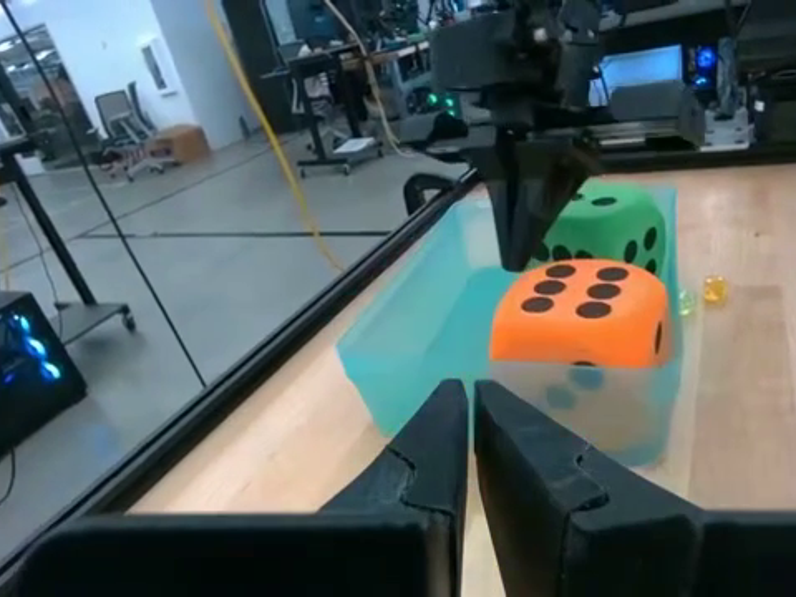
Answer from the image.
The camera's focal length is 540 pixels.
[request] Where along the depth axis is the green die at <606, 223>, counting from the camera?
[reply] Approx. 35.3 cm.
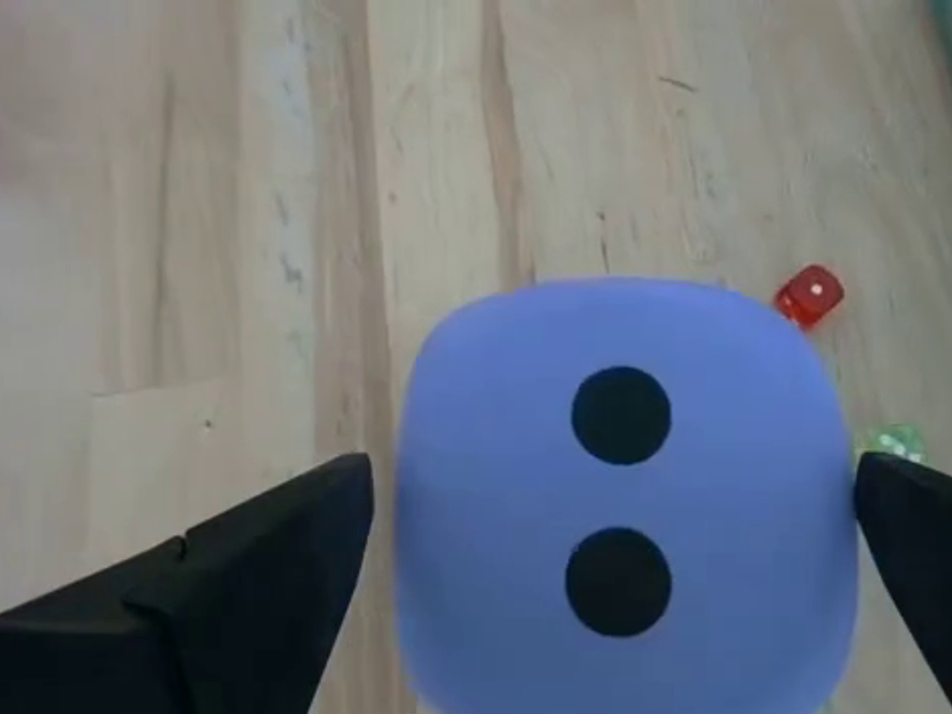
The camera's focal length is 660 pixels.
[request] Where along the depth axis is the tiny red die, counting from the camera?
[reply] Approx. 18.7 cm.
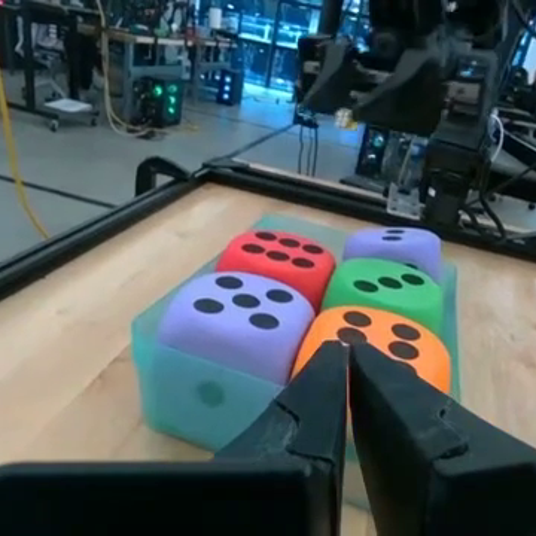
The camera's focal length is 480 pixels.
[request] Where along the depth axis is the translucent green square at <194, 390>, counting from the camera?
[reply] Approx. 26.5 cm.
